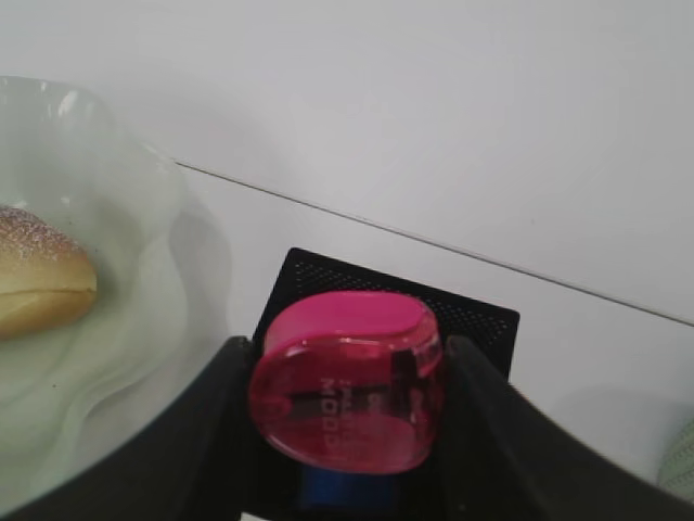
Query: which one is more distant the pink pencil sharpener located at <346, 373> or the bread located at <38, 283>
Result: bread
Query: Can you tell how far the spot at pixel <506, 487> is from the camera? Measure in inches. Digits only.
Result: 2.8
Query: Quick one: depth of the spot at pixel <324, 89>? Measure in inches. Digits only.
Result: 13.5
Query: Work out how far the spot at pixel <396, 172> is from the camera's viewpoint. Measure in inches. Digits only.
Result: 12.4
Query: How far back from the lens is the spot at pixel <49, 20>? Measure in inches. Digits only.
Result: 14.4
